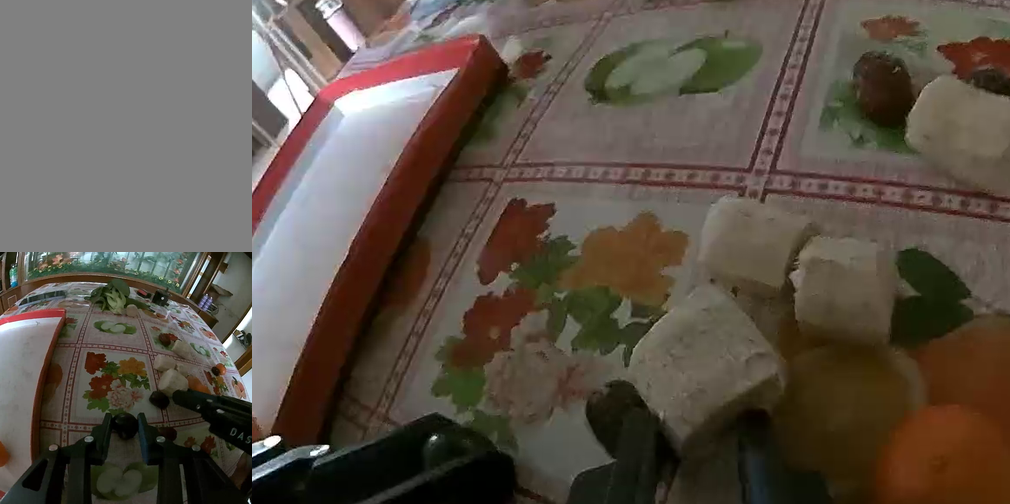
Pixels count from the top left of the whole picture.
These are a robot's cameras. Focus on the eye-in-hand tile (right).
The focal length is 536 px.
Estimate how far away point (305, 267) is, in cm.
25.2
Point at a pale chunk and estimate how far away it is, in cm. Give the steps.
Location: (709, 374)
Opposite edges: (665, 313), (737, 415)
Size in pixels = √((737 - 665)² + (415 - 313)²) = 125 px
Real size ≈ 3.0 cm
Distance from the camera = focal length · real size / size in pixels = 536 · 3.0 / 125 = 12.9 cm
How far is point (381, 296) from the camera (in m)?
0.215
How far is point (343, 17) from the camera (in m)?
1.084
